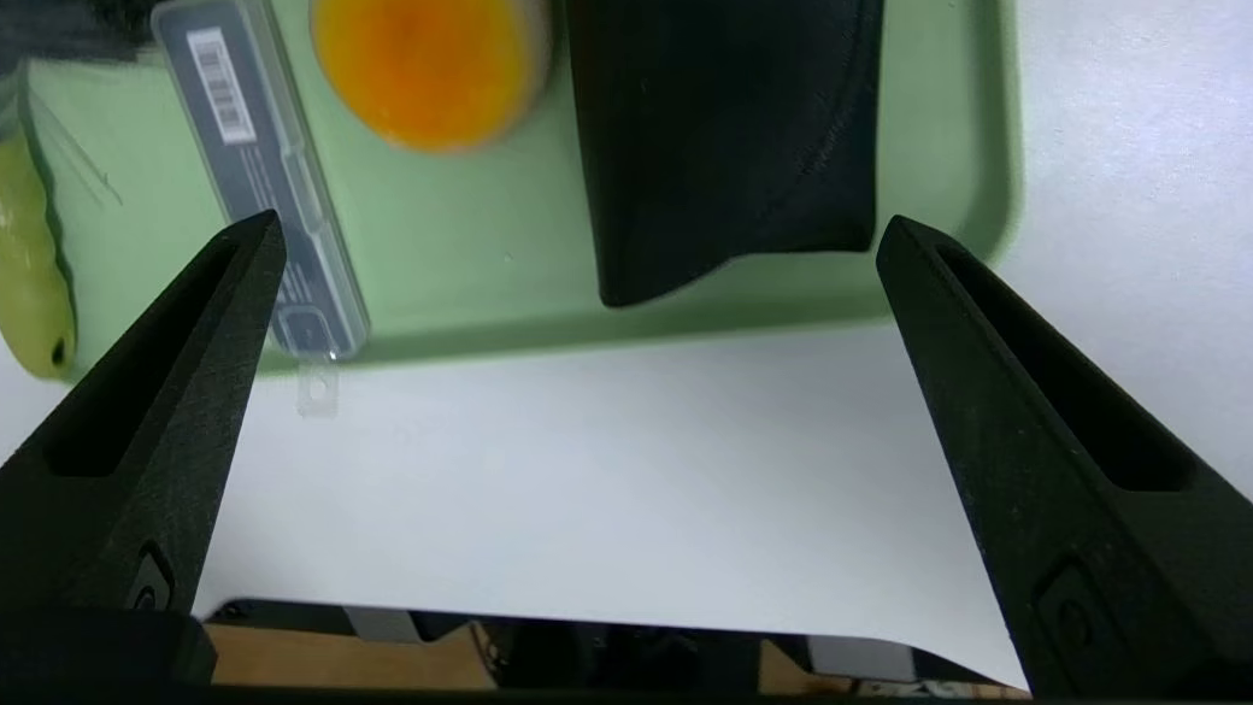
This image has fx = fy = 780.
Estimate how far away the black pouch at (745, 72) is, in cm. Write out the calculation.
Actual span ≈ 6.7 cm
Opposite edges: (574, 72), (878, 72)
Apparent span = 878 - 574 = 304 px
Depth = focal length * actual span / apparent span = 780 * 6.7 / 304 = 17.2 cm
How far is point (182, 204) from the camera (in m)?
0.287
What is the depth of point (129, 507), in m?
0.070
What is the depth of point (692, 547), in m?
0.289
